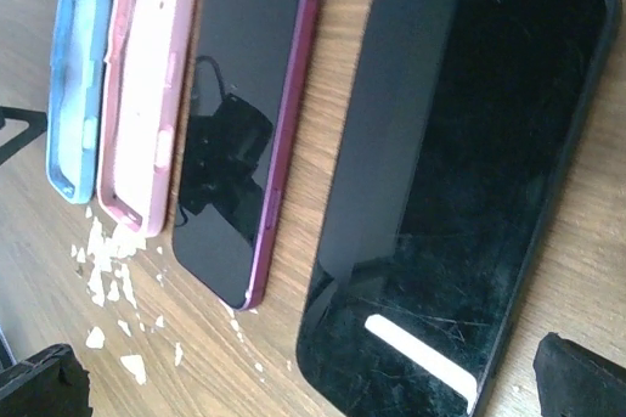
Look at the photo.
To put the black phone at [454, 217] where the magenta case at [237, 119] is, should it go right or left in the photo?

Left.

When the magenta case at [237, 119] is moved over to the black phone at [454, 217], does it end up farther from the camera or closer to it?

Closer.

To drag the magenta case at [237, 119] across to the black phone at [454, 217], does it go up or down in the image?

Down.

